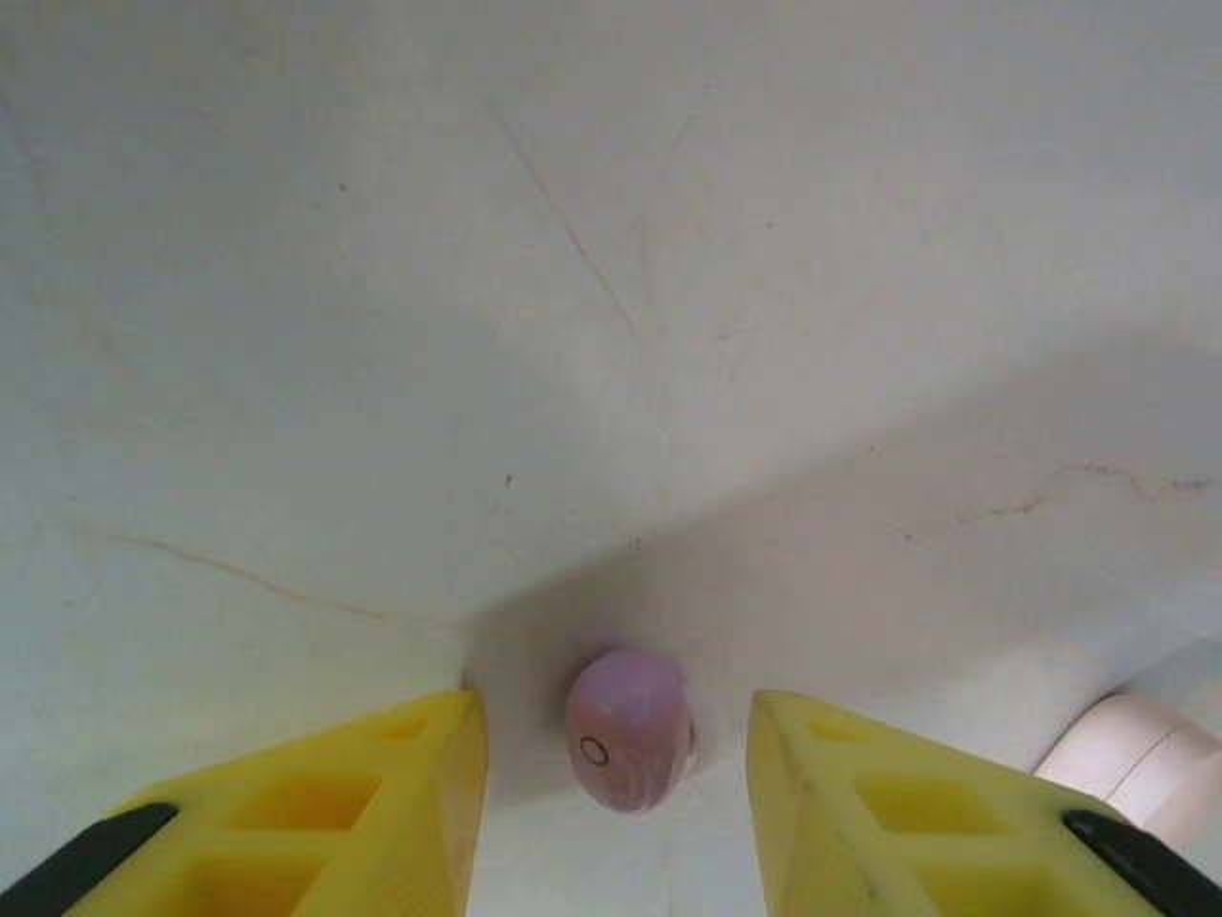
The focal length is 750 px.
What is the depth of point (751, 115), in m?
0.076
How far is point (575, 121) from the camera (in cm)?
6.8
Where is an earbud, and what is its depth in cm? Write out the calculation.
Location: (627, 730)
Edge pixels: (614, 651), (646, 810)
Size in pixels = √((646 - 614)² + (810 - 651)²) = 162 px
Actual size ≈ 2.1 cm
Distance = focal length · actual size / size in pixels = 750 · 2.1 / 162 = 9.7 cm
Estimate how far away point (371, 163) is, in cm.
6.2
